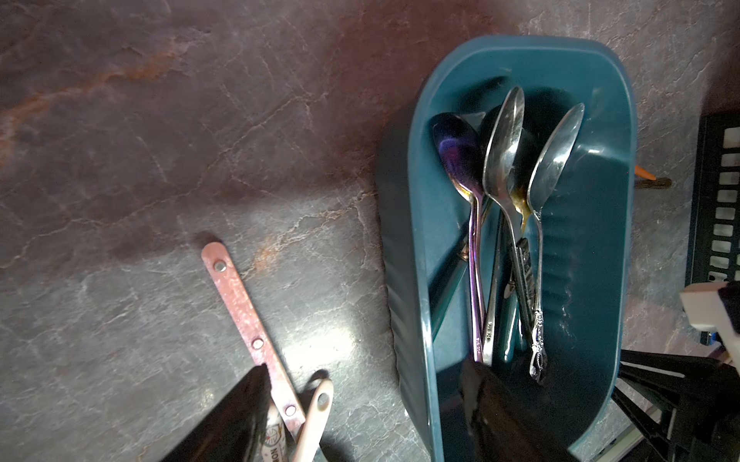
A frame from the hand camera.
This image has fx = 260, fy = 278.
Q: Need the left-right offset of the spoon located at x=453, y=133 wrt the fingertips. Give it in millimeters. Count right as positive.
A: 58
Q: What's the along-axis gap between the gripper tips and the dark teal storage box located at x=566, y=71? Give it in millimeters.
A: 108
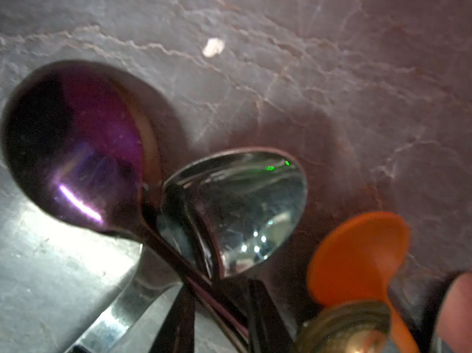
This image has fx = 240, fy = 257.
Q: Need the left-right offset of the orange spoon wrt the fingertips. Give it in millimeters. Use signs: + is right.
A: 51
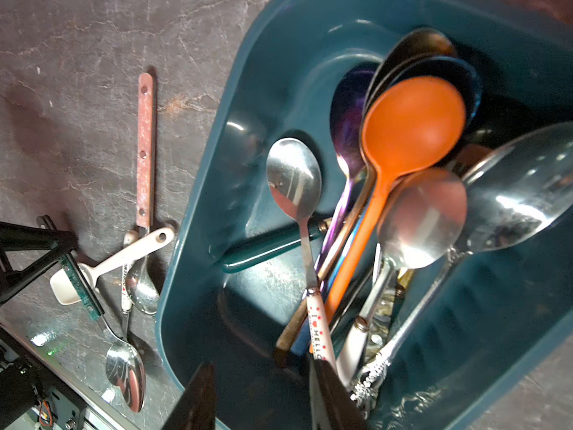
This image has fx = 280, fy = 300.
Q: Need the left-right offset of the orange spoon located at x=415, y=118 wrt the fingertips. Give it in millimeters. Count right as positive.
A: 66
